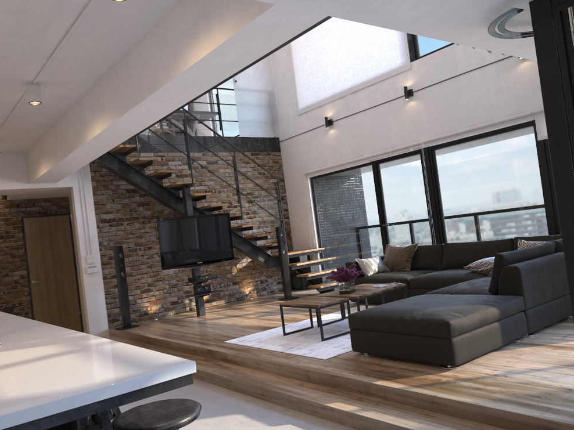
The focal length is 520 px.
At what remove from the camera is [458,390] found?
3095 millimetres

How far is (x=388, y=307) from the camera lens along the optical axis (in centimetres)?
413

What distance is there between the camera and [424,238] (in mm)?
7613

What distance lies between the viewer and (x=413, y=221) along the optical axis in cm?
774

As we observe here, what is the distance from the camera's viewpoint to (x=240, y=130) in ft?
30.9

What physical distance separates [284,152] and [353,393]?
681cm

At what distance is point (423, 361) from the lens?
12.1 feet

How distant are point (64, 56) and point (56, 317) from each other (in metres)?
6.12

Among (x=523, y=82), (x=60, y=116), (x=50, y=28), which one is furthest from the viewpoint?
(x=523, y=82)

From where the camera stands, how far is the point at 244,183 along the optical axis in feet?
27.2

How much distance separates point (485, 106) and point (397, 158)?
1623 millimetres

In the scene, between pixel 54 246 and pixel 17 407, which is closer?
pixel 17 407

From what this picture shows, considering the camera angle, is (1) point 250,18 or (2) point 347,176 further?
(2) point 347,176

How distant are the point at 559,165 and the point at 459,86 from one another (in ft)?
15.5

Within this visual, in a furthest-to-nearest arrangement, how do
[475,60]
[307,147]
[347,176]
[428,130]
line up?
[307,147] > [347,176] > [428,130] > [475,60]

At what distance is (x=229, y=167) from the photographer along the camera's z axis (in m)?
8.13

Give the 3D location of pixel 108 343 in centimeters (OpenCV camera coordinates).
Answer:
(-75, 54, 217)

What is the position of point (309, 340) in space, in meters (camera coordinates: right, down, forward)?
(0.22, 1.23, 5.01)

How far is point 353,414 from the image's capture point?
3221mm

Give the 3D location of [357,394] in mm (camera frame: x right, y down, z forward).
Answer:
(491, 1249, 3568)

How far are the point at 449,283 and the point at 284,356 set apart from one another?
2286mm

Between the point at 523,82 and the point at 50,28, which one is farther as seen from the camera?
the point at 523,82

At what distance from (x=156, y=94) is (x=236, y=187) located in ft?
14.3
